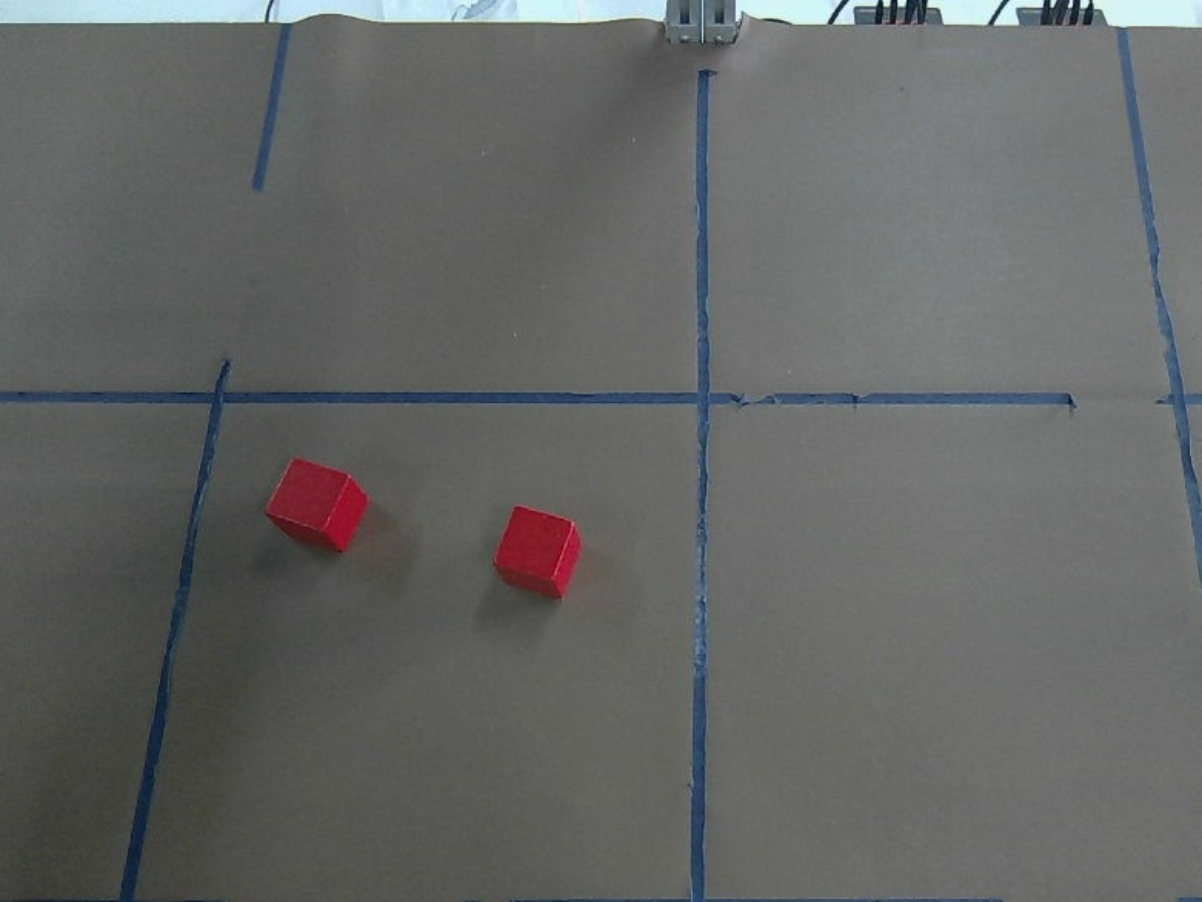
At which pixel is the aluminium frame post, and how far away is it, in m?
(701, 8), 0.992 m
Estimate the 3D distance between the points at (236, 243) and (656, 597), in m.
0.49
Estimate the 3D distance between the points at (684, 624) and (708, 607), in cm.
2.3
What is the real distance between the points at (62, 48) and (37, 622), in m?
0.58
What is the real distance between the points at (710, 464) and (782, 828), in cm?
29.1
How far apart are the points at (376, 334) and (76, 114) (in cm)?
37.8
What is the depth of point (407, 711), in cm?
80.4
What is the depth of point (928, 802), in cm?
78.7
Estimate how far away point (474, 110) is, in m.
1.00
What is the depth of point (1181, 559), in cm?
85.1
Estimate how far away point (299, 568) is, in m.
0.84
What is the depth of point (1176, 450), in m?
0.89
